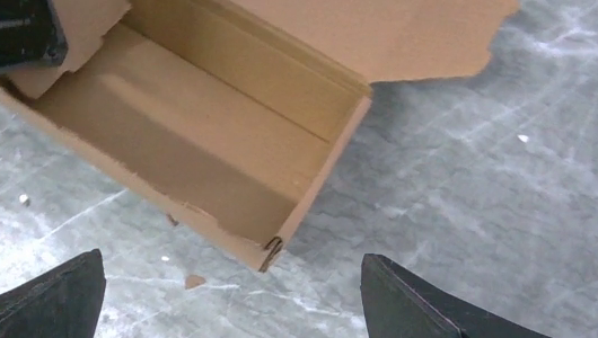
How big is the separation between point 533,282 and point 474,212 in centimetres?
5.0

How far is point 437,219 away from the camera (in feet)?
0.941

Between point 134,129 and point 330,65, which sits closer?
point 330,65

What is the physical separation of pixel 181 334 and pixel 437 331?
0.728 feet

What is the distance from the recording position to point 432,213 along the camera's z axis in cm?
28.7

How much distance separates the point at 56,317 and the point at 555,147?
0.910ft

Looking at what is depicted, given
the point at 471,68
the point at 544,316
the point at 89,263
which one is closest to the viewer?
the point at 89,263

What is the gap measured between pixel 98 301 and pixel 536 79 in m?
0.267

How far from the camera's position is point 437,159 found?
292 mm

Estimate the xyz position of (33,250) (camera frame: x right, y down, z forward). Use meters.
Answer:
(-0.165, 0.050, 0.285)

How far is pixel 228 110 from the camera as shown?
11.62 inches

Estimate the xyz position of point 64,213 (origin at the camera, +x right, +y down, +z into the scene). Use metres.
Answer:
(-0.145, 0.027, 0.289)

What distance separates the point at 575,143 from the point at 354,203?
128 mm

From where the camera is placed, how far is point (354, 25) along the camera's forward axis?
265 millimetres

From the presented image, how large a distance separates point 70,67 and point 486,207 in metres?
0.243

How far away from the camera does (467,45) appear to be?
0.817 ft

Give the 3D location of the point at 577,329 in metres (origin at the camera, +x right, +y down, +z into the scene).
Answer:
(0.152, 0.089, 0.278)

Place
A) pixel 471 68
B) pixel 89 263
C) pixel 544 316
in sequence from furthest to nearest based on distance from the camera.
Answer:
pixel 544 316 → pixel 471 68 → pixel 89 263

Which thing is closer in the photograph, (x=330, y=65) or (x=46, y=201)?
(x=330, y=65)

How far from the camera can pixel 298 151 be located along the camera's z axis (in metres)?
0.291

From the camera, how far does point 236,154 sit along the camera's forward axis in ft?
0.954

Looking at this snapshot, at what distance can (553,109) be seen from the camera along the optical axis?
0.969 feet

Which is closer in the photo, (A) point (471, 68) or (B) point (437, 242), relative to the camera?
(A) point (471, 68)
